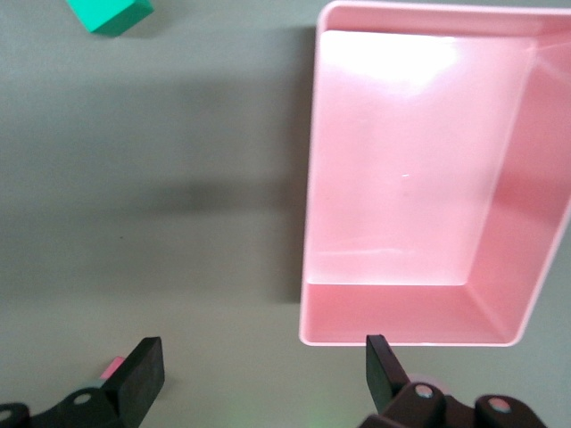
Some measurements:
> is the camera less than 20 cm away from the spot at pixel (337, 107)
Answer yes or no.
no
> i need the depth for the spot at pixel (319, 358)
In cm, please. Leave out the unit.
51.7
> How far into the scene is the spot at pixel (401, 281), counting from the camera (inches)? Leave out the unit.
18.1
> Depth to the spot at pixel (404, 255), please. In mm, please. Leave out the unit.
444
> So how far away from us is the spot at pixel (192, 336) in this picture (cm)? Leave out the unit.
49.4
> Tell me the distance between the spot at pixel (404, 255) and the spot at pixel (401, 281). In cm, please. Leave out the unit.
4.0
